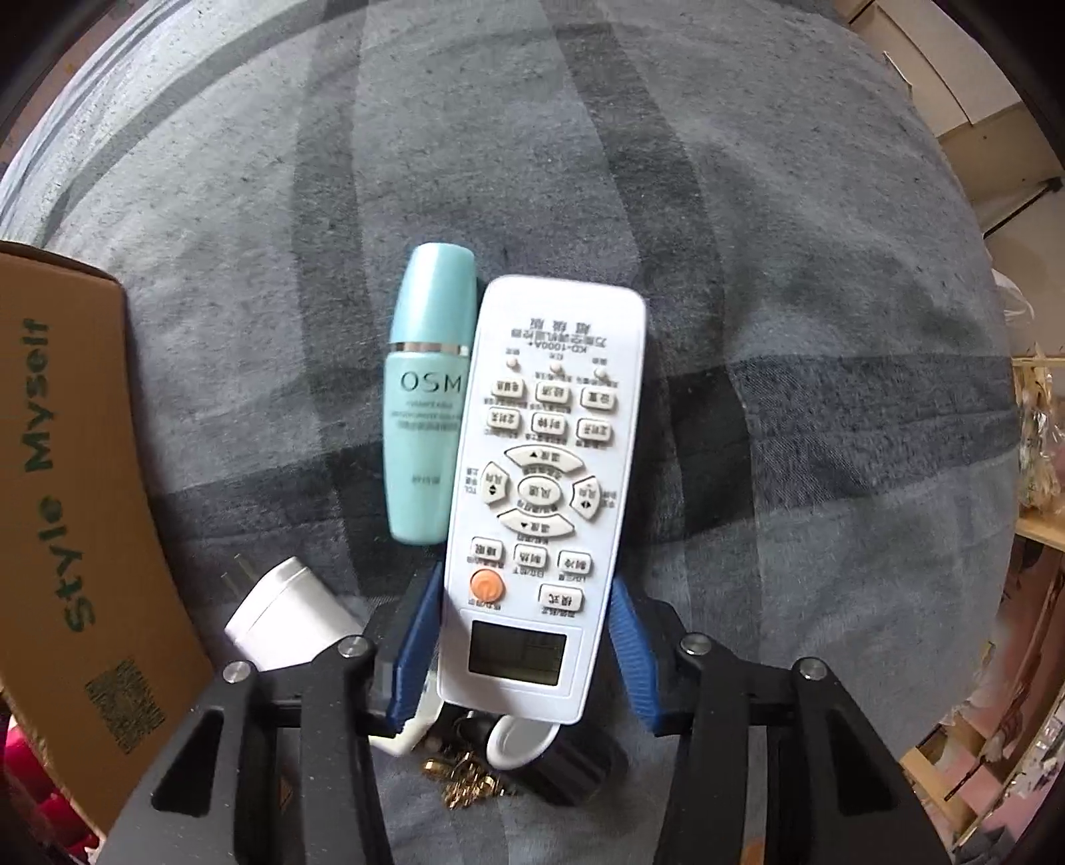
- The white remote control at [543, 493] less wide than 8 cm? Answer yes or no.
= yes
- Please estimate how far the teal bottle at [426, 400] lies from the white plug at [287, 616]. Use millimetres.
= 91
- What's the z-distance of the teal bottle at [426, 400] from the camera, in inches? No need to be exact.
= 4
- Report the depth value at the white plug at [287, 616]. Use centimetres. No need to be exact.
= 12
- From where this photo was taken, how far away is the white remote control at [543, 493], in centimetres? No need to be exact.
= 11
